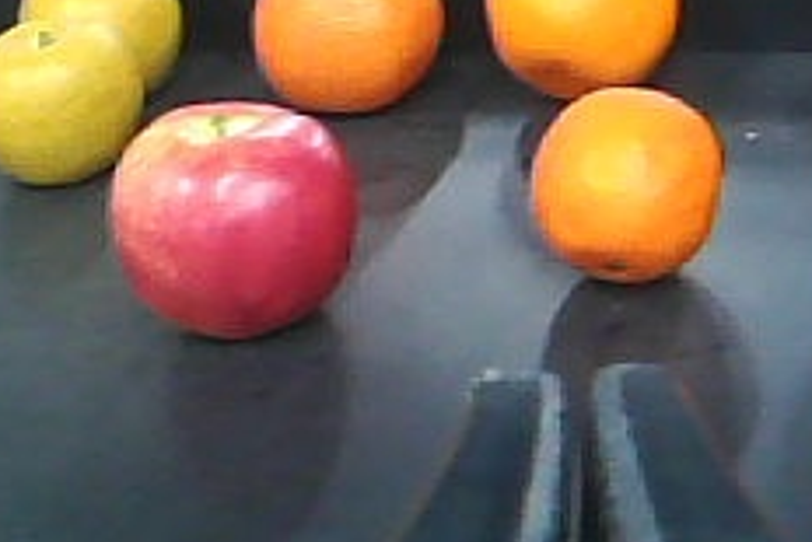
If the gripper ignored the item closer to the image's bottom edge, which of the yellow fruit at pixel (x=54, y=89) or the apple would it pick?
the yellow fruit
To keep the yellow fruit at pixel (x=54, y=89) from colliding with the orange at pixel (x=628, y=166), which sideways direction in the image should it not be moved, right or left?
right
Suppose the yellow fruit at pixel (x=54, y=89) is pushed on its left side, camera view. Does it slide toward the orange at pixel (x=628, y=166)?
yes
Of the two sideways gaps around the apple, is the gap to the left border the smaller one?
yes
